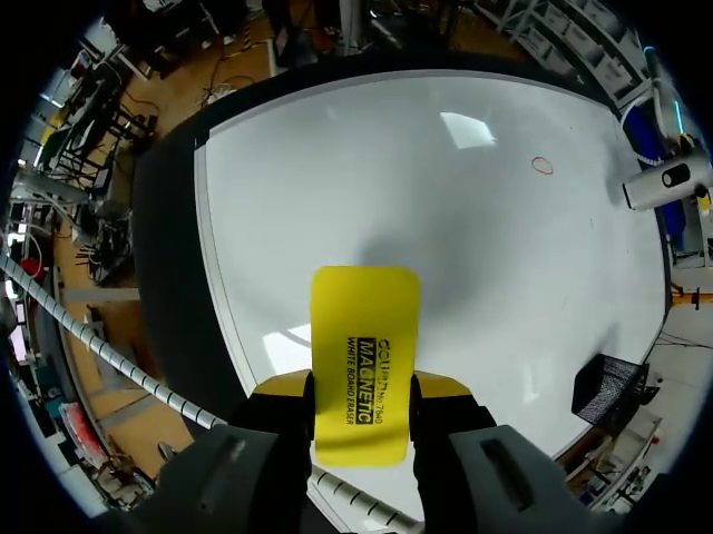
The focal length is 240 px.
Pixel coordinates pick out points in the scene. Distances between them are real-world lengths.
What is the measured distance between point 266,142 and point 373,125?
0.355ft

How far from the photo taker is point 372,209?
0.634 feet

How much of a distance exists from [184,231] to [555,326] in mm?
413

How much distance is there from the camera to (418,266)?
0.191 meters

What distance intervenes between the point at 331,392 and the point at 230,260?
0.161 meters

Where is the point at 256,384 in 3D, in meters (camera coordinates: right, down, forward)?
(-0.099, 0.105, 0.187)

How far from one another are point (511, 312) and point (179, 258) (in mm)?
339

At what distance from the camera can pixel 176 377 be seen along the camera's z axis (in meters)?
0.187

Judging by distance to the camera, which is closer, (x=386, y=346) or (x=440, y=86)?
(x=386, y=346)

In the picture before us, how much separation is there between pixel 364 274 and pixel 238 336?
0.158m

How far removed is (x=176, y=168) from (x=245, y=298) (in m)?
0.193

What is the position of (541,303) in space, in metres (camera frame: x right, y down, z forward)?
(0.186, 0.032, 0.190)

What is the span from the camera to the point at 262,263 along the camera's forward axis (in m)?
0.191

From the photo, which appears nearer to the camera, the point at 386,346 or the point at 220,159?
the point at 386,346

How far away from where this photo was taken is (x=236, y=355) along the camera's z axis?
188 mm

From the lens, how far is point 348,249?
19.2cm

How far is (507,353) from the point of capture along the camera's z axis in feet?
0.616

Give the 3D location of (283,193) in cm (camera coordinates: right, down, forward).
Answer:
(-7.1, -7.1, 19.4)

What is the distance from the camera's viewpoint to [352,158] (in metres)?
0.195

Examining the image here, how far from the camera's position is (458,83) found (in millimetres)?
201

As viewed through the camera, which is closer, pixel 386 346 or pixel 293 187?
pixel 386 346
